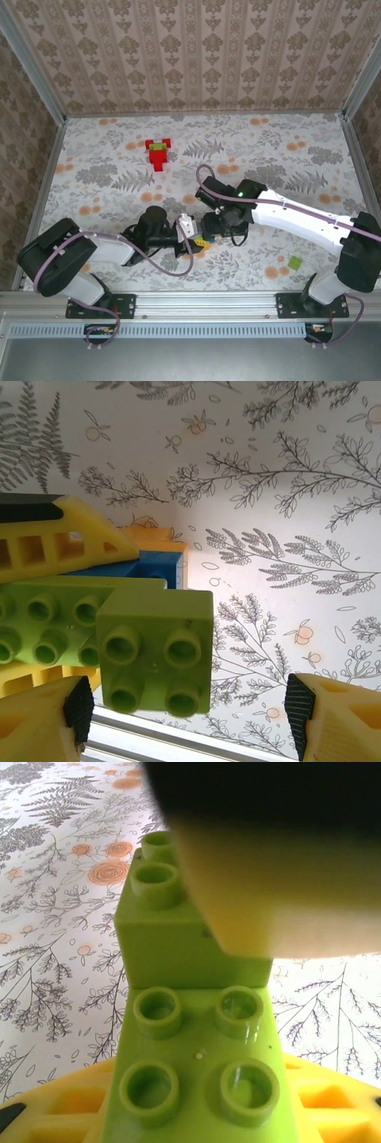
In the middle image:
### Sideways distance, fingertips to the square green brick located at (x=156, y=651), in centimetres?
Roughly 0.9 cm to the left.

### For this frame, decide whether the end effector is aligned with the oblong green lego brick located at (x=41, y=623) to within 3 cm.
No.

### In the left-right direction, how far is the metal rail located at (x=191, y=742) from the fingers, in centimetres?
0.4 cm to the right or so.

